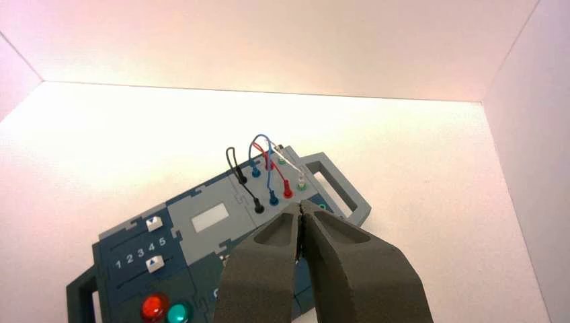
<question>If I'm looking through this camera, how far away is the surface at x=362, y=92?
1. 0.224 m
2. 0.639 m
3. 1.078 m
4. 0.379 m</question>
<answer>2. 0.639 m</answer>
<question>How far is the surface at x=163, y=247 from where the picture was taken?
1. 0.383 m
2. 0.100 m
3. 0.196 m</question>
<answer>1. 0.383 m</answer>
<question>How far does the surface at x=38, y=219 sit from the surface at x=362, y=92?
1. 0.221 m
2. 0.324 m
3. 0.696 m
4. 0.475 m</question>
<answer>3. 0.696 m</answer>
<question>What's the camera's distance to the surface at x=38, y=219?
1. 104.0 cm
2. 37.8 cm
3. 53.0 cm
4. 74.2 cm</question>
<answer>3. 53.0 cm</answer>
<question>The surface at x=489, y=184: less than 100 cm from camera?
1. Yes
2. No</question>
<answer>1. Yes</answer>
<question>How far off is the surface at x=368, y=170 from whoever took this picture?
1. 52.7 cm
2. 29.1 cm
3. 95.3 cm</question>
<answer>1. 52.7 cm</answer>
